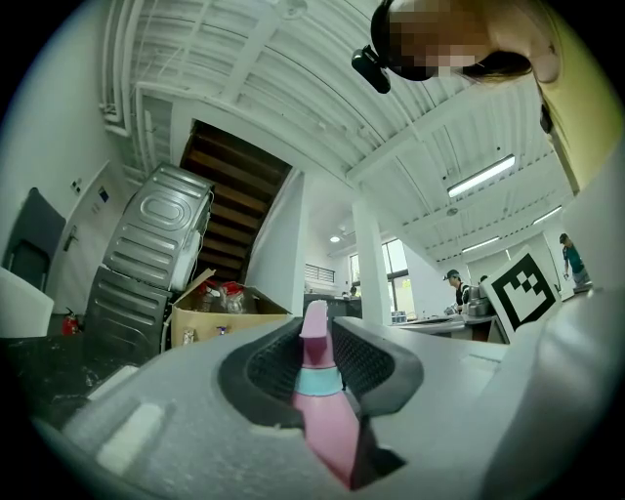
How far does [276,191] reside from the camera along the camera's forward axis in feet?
6.082

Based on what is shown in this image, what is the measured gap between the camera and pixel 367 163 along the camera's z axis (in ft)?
5.314

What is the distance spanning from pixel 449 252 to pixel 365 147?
5085 millimetres

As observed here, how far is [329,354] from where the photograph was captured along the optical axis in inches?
3.27

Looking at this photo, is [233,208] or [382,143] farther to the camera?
[233,208]

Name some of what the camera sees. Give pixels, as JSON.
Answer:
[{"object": "bottle", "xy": [326, 425]}]

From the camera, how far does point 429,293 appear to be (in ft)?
15.698

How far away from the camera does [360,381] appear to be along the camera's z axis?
0.059 meters

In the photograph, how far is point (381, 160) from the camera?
4.957 feet

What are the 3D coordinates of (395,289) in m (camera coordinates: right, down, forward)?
(3.759, 1.895, 6.116)

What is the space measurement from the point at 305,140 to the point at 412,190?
1.842m

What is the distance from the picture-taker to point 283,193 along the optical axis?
2.107 m

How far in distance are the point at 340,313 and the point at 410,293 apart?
5.765 metres

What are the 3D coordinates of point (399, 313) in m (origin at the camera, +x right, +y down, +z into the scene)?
(3.245, 2.485, 4.838)

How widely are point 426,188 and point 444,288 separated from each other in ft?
15.131

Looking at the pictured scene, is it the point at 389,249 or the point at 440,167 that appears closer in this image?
the point at 440,167

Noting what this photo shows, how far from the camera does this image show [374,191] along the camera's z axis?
7.114 feet

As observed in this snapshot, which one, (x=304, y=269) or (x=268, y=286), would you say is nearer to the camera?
(x=304, y=269)
